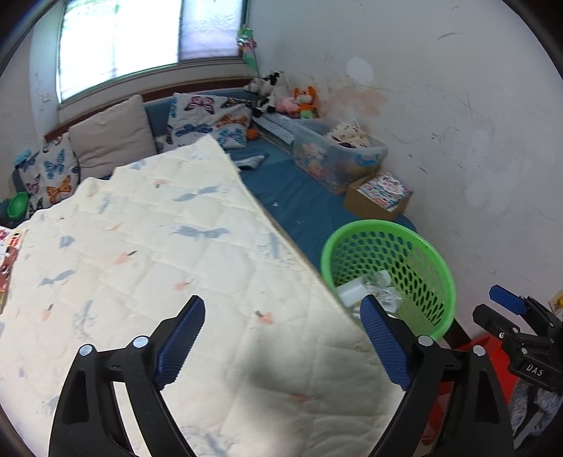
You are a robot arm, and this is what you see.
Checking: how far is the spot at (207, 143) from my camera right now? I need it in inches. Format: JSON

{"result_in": 19.6}

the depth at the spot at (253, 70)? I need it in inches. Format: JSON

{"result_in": 58.2}

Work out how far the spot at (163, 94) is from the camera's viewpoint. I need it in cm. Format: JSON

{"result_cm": 127.9}

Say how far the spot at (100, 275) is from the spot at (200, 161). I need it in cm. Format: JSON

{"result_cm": 32.7}

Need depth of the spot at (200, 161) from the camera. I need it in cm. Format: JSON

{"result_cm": 45.0}

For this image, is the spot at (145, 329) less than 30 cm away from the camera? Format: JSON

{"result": true}

